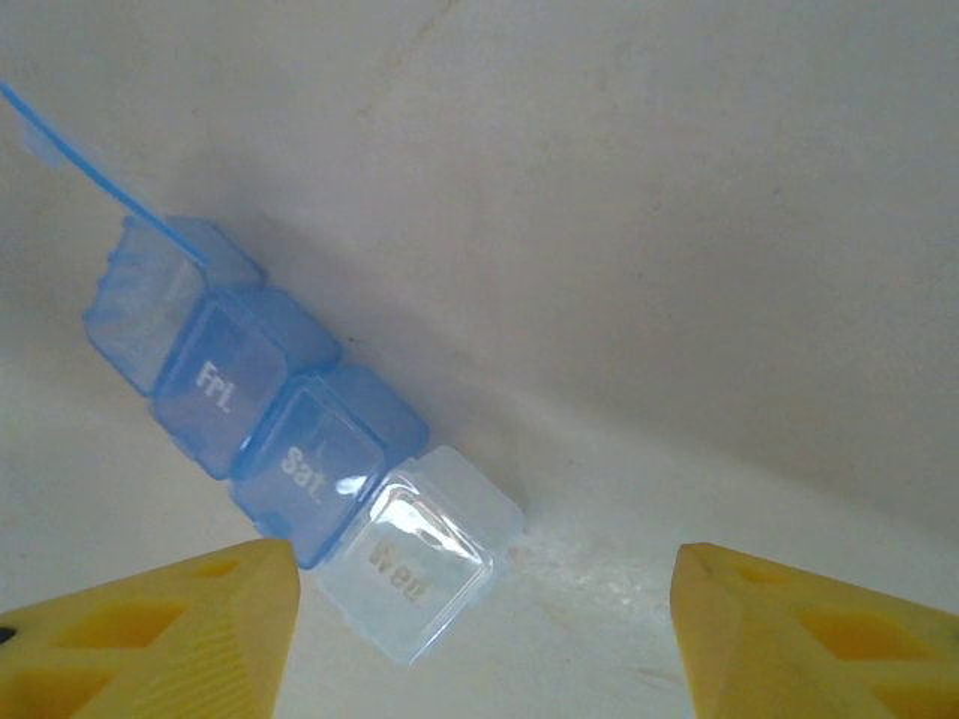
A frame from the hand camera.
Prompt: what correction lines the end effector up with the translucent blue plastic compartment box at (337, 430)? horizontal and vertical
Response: left by 3.0cm, up by 0.5cm

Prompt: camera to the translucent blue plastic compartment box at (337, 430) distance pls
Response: roughly 12.1cm

